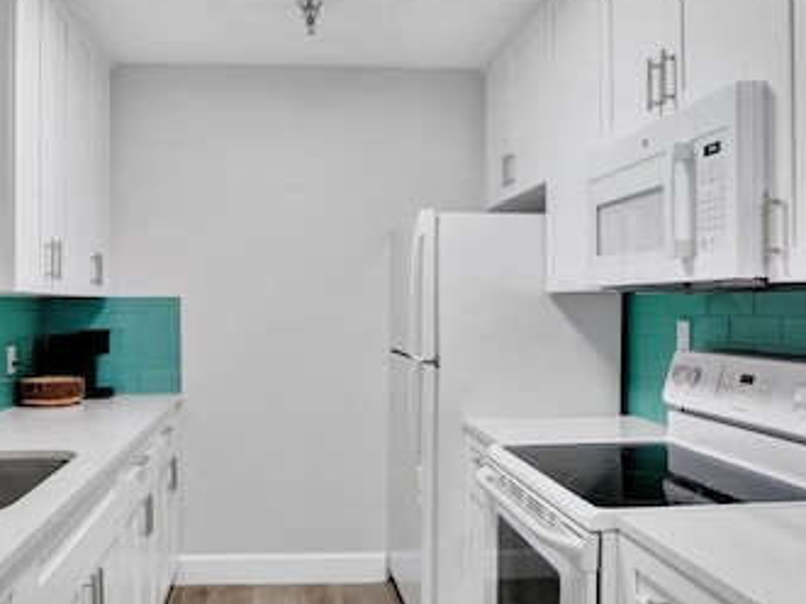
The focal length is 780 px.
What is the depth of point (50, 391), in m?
3.13
